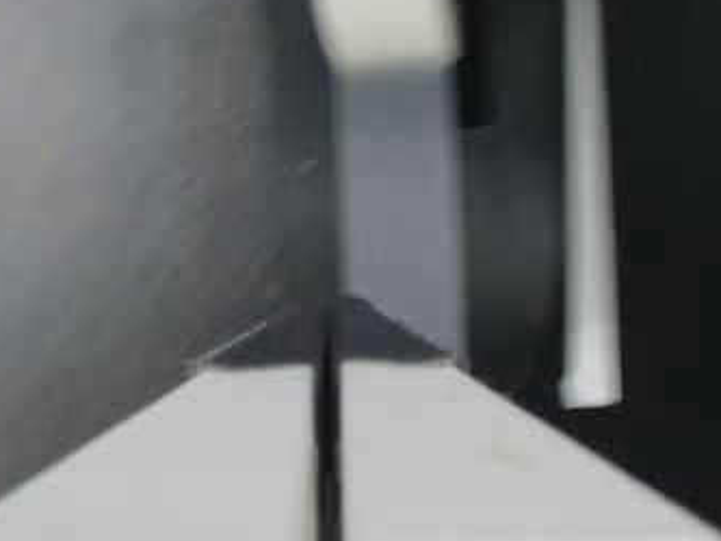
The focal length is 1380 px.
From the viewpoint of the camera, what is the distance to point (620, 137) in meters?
0.271

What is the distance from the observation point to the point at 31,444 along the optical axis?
0.296 meters

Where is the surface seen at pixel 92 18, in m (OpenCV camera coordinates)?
(-0.055, -0.052, 0.284)

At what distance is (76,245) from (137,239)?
0.046ft

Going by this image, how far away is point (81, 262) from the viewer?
290mm

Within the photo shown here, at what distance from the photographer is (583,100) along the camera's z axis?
270mm

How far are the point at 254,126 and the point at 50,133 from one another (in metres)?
0.045

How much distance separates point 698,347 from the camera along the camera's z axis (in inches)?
10.69

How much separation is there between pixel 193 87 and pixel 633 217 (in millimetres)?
91

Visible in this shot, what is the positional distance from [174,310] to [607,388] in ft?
0.294

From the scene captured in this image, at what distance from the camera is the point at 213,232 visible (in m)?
0.282

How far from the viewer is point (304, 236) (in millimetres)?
278

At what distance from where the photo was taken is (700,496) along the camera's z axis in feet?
0.898

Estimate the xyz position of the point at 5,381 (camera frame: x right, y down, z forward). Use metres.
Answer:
(-0.077, 0.024, 0.297)

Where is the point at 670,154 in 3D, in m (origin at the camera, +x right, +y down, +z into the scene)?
(0.059, -0.022, 0.270)

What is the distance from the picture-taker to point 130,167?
28.5 centimetres

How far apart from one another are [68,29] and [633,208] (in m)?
0.120
